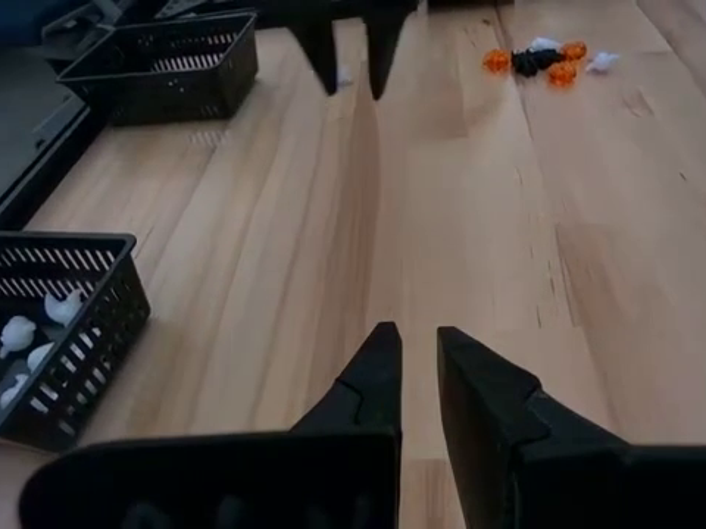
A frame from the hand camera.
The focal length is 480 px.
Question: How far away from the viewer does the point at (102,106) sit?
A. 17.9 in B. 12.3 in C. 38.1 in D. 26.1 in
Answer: A

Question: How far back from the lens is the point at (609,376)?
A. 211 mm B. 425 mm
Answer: A

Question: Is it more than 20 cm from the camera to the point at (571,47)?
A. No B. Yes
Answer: B

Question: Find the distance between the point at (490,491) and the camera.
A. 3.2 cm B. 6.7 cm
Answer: B

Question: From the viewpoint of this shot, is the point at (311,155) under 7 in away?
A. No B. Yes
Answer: A

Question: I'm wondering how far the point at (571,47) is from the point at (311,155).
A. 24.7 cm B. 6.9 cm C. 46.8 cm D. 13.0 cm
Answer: A

